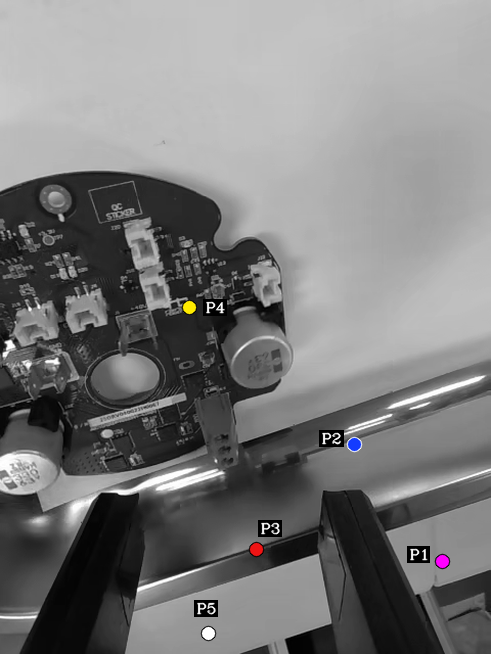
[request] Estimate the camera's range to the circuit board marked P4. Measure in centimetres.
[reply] 10.0 centimeters.
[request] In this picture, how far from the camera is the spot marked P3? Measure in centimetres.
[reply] 11.3 centimeters.
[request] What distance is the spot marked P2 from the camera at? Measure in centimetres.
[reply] 12.9 centimeters.
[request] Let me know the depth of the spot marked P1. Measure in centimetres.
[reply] 18.2 centimeters.
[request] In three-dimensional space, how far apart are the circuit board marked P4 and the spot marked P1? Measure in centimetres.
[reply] 17.6 centimeters.
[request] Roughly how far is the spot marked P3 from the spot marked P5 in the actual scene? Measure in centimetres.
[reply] 9.9 centimeters.
